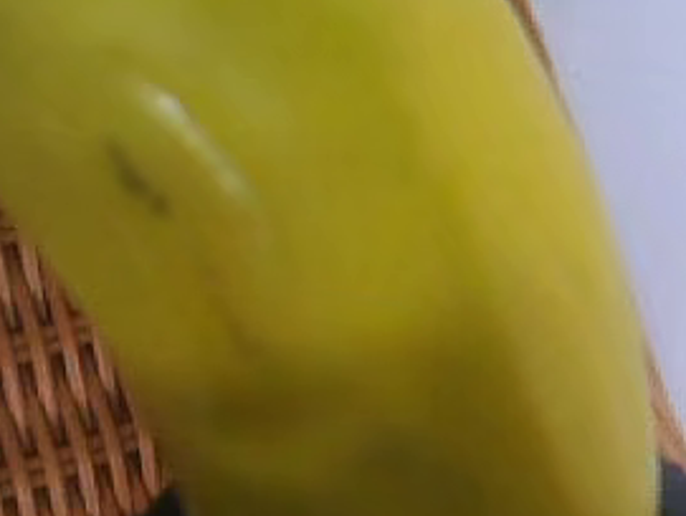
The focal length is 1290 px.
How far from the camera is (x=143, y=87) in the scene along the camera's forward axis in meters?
0.076

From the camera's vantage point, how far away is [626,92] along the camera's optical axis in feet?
0.920

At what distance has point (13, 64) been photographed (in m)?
0.078

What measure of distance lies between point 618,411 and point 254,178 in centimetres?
3.2

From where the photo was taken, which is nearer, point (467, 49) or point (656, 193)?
point (467, 49)

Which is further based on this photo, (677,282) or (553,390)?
(677,282)

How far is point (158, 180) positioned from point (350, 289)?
0.013 meters

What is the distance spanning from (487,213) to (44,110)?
0.027 metres

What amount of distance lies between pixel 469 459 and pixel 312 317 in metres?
0.015

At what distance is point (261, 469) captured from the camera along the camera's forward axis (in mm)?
86

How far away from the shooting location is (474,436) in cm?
8.4

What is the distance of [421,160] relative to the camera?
0.079m

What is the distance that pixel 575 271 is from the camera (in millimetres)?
86

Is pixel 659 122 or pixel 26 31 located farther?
pixel 659 122

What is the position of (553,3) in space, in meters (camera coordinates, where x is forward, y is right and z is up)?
(0.277, 0.045, 0.055)

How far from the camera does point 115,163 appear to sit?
0.078m

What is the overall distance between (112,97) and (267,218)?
0.011 meters

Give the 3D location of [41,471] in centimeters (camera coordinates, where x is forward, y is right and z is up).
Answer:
(21.9, -4.9, -3.5)

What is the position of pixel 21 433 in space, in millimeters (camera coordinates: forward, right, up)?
(220, -53, -29)

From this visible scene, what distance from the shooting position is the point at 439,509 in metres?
0.086
